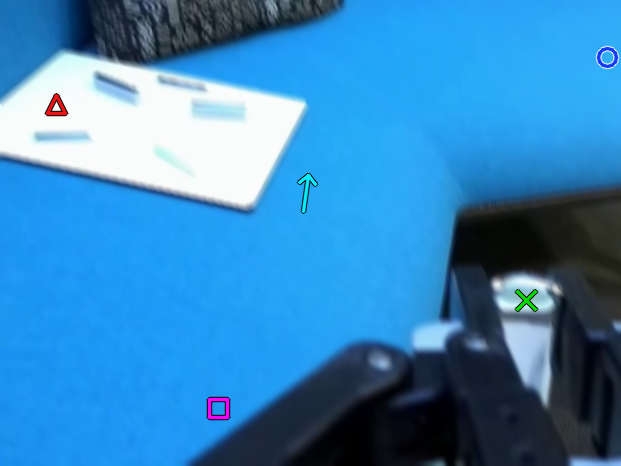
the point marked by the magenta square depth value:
51cm.
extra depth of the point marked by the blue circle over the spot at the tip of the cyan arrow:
24cm.
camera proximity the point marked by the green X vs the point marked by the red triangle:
The point marked by the green X.
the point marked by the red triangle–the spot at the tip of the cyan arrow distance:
27cm.
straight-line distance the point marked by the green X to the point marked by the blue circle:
90cm.
